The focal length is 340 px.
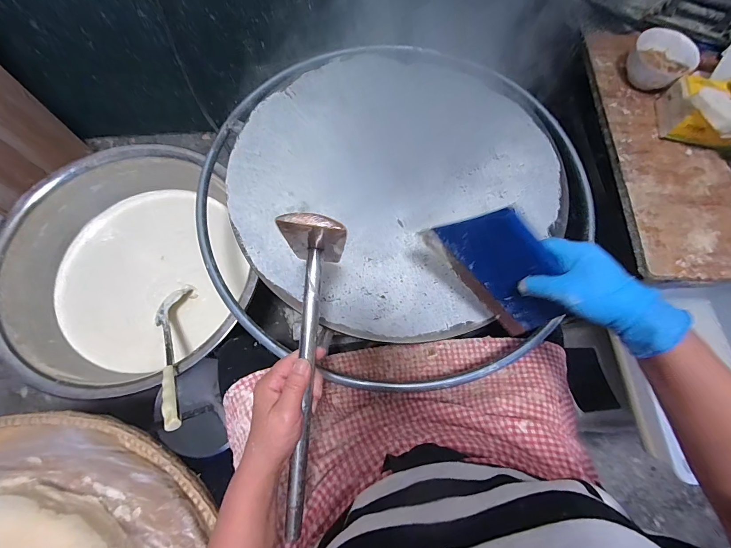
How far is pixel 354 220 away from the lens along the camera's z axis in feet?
1.864

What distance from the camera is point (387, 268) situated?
0.537 m

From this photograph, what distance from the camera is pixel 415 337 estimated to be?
50.8 centimetres

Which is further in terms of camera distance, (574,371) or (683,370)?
(574,371)

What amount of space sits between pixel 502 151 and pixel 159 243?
2.555 ft

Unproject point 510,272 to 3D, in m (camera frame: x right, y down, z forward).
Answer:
(0.170, -0.001, 0.398)

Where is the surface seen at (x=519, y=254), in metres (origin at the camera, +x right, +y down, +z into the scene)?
(0.168, -0.022, 0.372)

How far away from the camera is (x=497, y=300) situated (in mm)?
444

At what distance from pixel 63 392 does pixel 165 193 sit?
486 mm

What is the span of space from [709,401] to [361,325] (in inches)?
14.93

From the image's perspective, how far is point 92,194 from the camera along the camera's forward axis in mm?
801

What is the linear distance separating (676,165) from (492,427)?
0.611m

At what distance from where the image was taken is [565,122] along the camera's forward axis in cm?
94.9

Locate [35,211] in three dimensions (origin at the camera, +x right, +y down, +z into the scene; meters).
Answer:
(-0.704, -0.134, 0.724)

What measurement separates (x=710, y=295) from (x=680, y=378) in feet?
2.098

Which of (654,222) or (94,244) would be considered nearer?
(654,222)

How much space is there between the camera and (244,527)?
30.6 centimetres

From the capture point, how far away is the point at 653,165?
64.6 centimetres

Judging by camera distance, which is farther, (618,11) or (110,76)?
(110,76)

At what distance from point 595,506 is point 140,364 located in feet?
2.697

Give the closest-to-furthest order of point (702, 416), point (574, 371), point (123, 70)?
point (702, 416) → point (574, 371) → point (123, 70)

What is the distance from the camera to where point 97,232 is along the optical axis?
80.2 centimetres

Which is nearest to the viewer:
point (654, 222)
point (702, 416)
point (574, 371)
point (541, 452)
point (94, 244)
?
point (702, 416)
